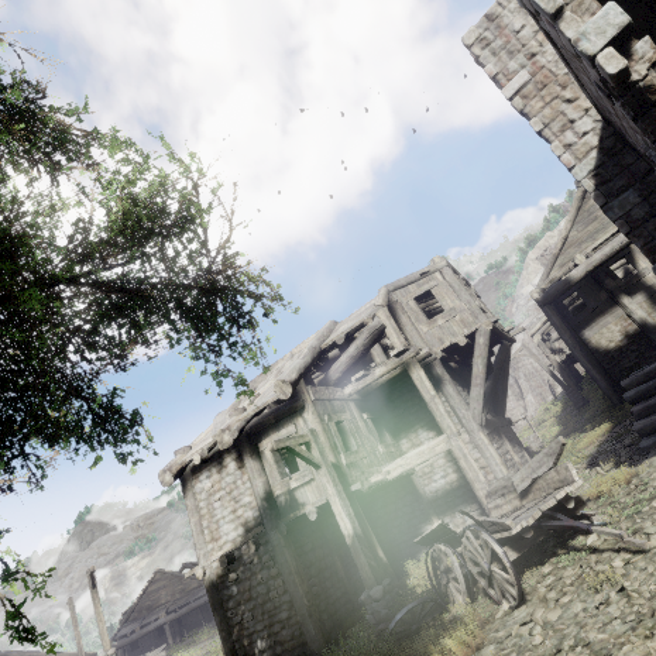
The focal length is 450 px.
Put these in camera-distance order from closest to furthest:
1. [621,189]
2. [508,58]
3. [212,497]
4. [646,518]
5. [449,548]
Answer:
[646,518] < [449,548] < [621,189] < [508,58] < [212,497]

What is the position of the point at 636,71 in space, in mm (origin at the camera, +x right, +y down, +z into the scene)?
(3486, -2887, 5092)

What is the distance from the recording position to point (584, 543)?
22.4ft

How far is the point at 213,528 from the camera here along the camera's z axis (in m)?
13.0

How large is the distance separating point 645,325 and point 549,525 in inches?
630

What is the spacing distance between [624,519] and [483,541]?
2303 mm

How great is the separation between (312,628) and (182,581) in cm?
3656

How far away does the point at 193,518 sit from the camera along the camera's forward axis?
1325cm

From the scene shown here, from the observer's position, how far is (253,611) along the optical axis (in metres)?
11.8

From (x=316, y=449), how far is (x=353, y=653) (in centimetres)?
417

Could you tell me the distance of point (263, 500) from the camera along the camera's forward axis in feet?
39.9

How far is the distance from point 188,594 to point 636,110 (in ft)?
154

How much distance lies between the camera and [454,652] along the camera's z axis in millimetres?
5824

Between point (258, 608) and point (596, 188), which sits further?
point (258, 608)

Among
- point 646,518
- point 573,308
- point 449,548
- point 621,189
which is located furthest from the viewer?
point 573,308

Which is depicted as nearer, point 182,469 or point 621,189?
point 621,189

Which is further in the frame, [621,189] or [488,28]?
[488,28]

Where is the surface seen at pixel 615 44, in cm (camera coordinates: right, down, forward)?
(327, -321, 514)

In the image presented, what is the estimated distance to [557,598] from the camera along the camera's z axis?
18.9ft

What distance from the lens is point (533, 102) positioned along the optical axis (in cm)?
1128

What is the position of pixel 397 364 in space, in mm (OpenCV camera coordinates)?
(2098, 1141, 13658)

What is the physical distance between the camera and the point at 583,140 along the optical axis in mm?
10536

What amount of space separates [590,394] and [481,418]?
16180mm
